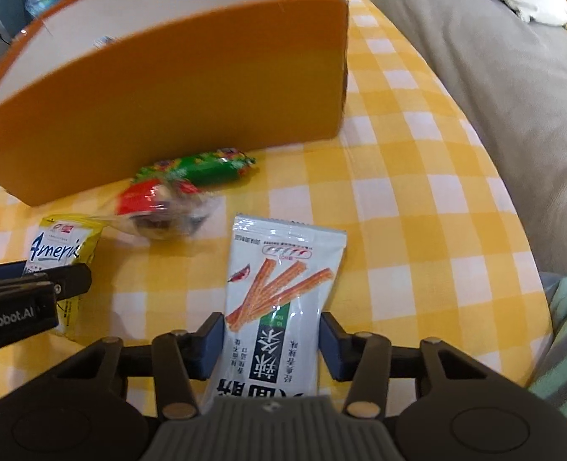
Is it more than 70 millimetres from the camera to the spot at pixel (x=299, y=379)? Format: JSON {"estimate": true}
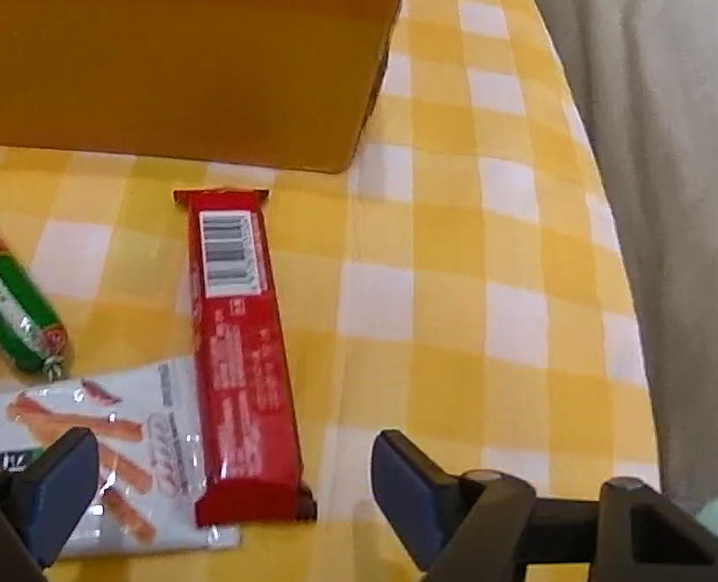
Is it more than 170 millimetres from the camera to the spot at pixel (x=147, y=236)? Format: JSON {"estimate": true}
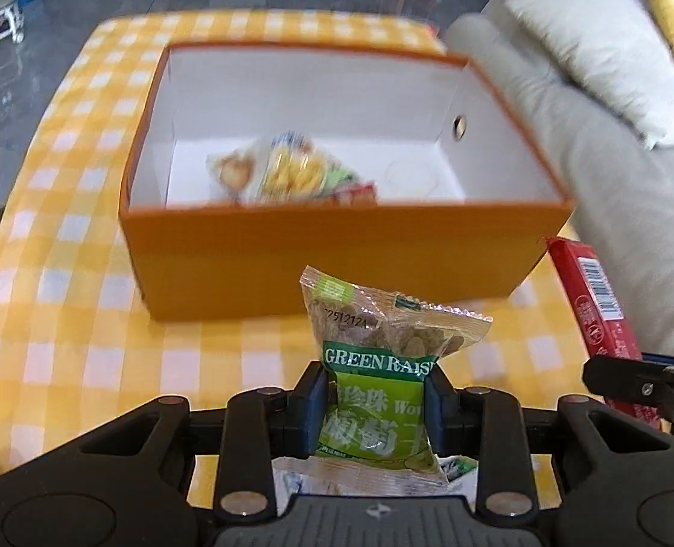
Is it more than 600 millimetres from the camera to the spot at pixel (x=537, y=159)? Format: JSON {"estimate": false}
